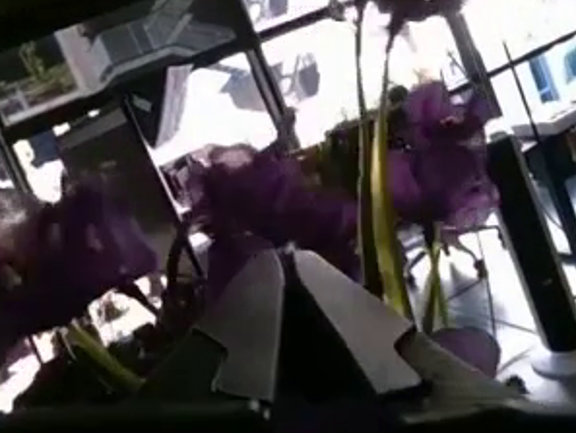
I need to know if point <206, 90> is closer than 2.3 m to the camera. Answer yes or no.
No

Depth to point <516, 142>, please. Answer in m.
2.54

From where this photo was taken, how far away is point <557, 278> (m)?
2.60

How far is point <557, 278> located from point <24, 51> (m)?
2.85

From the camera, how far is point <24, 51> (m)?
3.31

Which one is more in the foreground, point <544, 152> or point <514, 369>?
point <514, 369>

